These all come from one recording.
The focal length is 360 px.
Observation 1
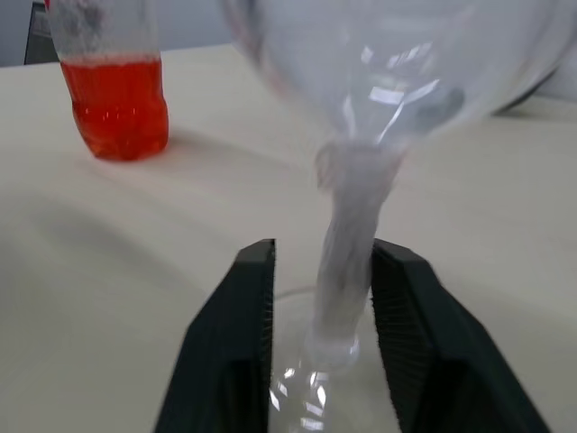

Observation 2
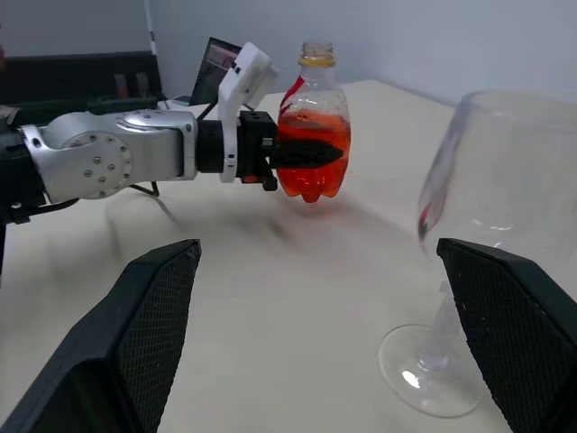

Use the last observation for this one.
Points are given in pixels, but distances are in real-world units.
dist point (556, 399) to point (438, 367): 19.6 centimetres
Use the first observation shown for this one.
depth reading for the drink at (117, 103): 24.9 centimetres
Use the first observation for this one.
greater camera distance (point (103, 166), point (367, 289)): point (103, 166)
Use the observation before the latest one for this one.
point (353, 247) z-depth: 8.4 centimetres
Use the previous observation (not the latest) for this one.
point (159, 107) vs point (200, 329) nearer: point (200, 329)
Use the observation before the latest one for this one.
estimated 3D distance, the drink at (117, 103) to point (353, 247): 23.0 centimetres
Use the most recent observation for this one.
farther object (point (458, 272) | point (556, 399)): point (458, 272)
